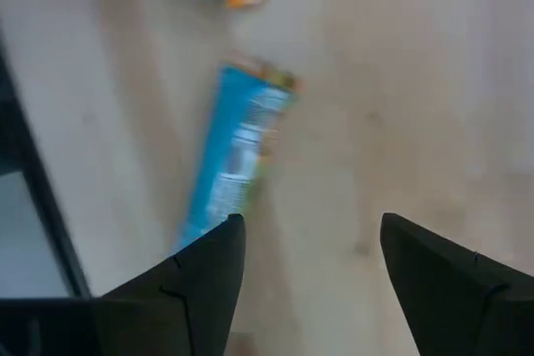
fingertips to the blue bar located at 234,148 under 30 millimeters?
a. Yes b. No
b. No

